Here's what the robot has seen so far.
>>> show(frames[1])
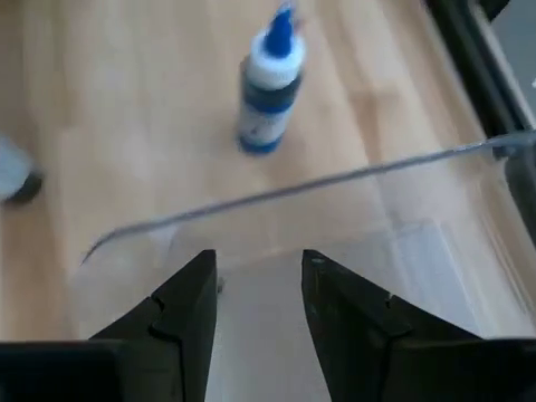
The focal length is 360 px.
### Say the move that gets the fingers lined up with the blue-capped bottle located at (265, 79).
right: 0.9 cm; up: 4.9 cm

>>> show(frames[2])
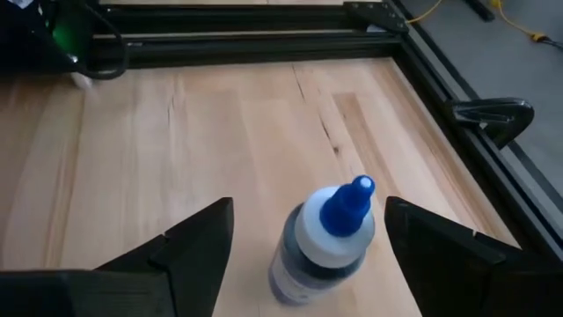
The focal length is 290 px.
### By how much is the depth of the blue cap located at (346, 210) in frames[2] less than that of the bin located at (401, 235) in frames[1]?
16.0 cm

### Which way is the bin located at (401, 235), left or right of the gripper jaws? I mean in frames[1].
right

